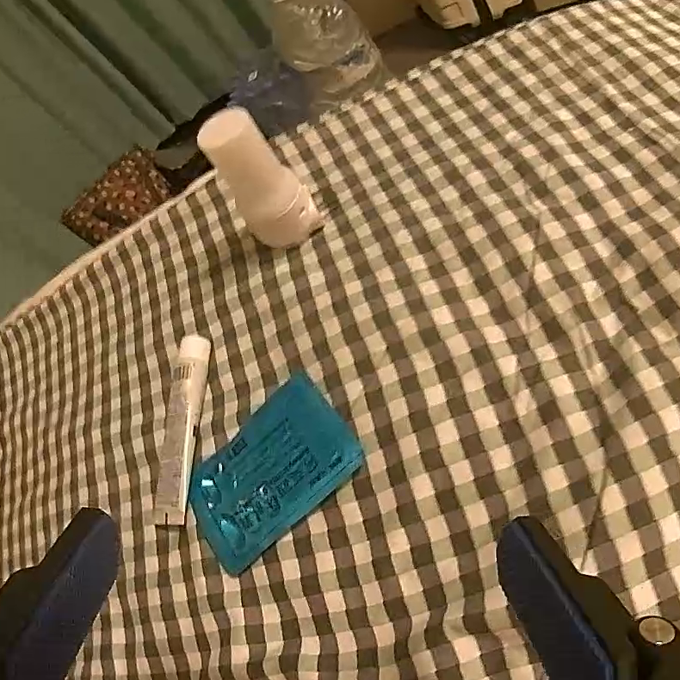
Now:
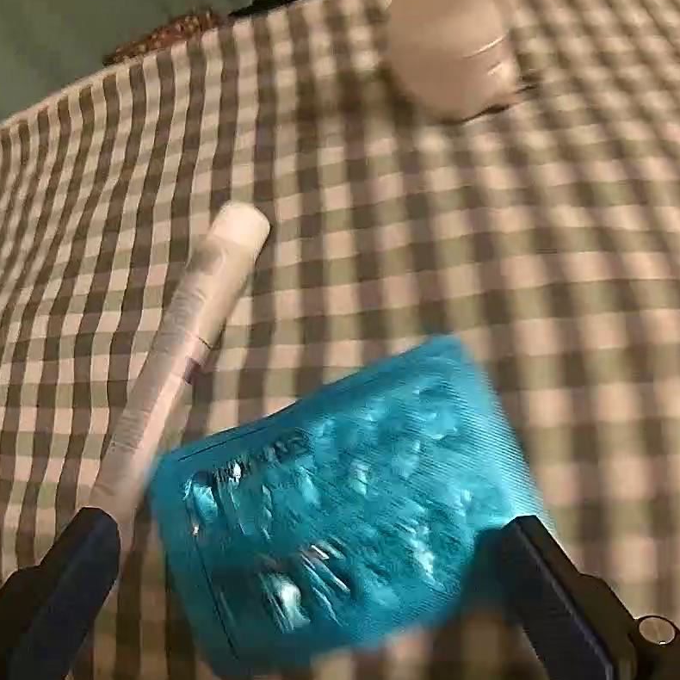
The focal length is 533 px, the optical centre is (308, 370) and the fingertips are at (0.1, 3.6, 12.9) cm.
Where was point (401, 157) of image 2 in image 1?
[267, 282]
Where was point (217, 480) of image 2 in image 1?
[213, 475]
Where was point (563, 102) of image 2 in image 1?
[351, 213]
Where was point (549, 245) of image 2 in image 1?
[345, 306]
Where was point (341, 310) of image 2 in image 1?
[252, 376]
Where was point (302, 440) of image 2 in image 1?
[245, 441]
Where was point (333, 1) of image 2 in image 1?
[212, 183]
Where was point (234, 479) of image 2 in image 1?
[220, 470]
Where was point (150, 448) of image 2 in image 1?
[187, 474]
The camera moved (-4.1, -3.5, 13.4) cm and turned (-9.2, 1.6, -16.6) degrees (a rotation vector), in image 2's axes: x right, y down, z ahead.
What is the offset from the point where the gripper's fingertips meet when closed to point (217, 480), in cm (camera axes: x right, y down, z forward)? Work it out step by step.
In image 1: (213, 475)
Lens distortion: small
With the camera's turn undone = (213, 475) rotated by (9.2, -1.6, 16.6) degrees = (186, 356)
Shift in y = 356 - 480 = -124 px
Pixels from centre = 356 - 370 = -14 px
Depth = (focal length × move down - pixels from centre × move ahead) / shift = (533 × (-3.5) - (-14) × 13.4) / (-124) = (-1865.5 - (-187.6)) / (-124) = -1677.9 / (-124) = 13.5 cm
Right of the camera = (x - centre x) × depth / focal length = (217 - 308) × 13.5 / 533 = -2.3 cm
Down from the camera = (y - centre y) × depth / focal length = (480 - 370) × 13.5 / 533 = 2.8 cm
Offset = (right, down, depth) - fingertips = (-2.3, 2.8, 13.5) - (0.1, 3.6, 12.9) = (-2.4, -0.8, 0.6) cm
Is that point where the fingertips would close? maybe
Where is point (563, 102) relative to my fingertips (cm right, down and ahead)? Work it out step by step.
In image 1: (351, 213)
Lens distortion: too large to triangulate
Depth ≈ 15.6 cm
Right of the camera ≈ 9.1 cm
Down from the camera ≈ -9.6 cm
Offset = (right, down, depth) - fingertips = (9.1, -9.6, 15.6) - (0.1, 3.6, 12.9) = (9.0, -13.2, 2.7) cm
Is that point where the fingertips would close? no
